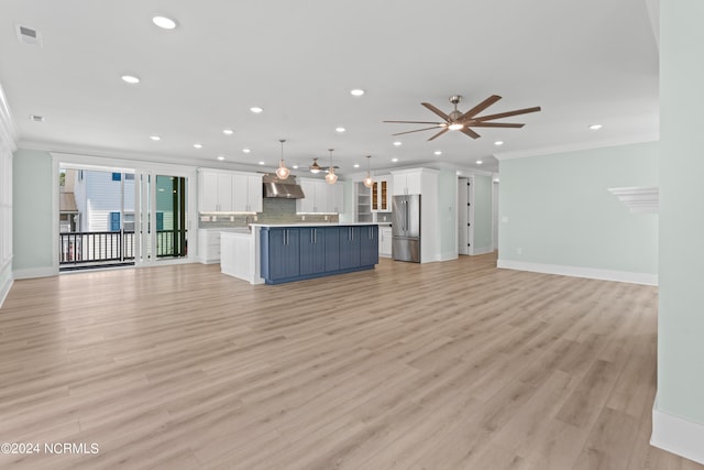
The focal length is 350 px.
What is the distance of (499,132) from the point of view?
6.02 meters

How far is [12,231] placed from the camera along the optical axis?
6.48 meters

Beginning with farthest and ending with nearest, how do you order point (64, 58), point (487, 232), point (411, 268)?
point (487, 232) > point (411, 268) > point (64, 58)

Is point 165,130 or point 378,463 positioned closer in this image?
point 378,463

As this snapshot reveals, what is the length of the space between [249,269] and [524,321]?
4551mm

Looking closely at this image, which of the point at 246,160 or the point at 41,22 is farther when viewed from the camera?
the point at 246,160

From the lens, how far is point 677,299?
5.77 ft

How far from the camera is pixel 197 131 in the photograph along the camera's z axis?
596 centimetres

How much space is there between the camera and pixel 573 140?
21.6ft

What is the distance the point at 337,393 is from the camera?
2.33 meters

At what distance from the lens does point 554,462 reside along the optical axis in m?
1.67

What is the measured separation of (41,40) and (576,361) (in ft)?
16.8

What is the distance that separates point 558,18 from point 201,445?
3595 mm

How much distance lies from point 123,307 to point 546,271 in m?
7.65

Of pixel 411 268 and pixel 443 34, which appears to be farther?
pixel 411 268

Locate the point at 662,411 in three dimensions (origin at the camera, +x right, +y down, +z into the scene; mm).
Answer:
(1609, 911, 1807)

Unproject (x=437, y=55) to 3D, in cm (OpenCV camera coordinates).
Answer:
(77, -163, 317)

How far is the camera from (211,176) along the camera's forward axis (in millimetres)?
8891

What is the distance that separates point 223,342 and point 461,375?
6.96 feet

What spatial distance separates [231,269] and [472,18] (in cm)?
602

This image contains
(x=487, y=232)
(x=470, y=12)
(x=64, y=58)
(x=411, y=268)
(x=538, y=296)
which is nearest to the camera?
(x=470, y=12)

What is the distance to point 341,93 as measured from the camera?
13.5 ft

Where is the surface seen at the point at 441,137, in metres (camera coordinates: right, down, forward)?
(1.62, -1.77, 6.30)
